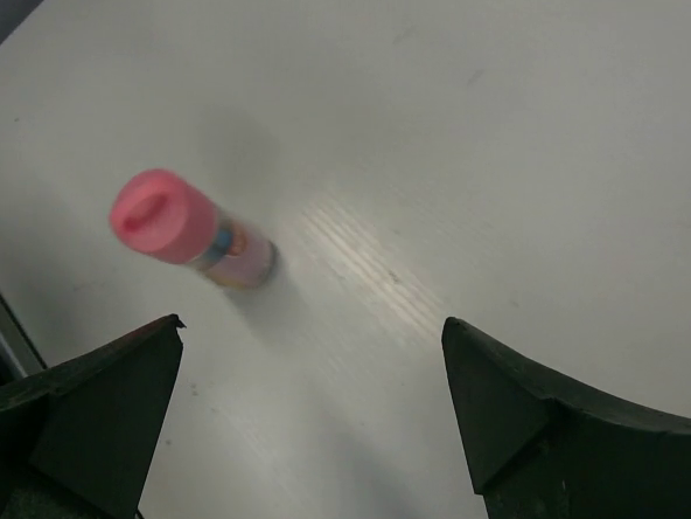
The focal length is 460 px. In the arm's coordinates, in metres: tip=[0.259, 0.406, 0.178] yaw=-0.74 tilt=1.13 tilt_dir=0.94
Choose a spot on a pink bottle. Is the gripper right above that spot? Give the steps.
Pink bottle: at (168, 221)
Going straight down, the gripper lands at: (379, 358)
Error right in the image ≈ -0.077 m
Error up in the image ≈ 0.056 m
Image right, in the arm's axes = (cos(yaw), sin(yaw)) = (cos(-0.74), sin(-0.74)) = (0.738, -0.674)
Image up, in the arm's axes = (-sin(yaw), cos(yaw)) = (0.674, 0.738)
Move = error right · image right + error up · image up = -0.077 · (0.738, -0.674) + 0.056 · (0.674, 0.738) = (-0.019, 0.093) m
New position = tip + move = (0.259, 0.406) + (-0.019, 0.093) = (0.240, 0.499) m
Length of the move = √((-0.019)² + 0.093²) = 0.095 m
Lined up (within 0.02 m)? 0.095 ≥ 0.02, so no
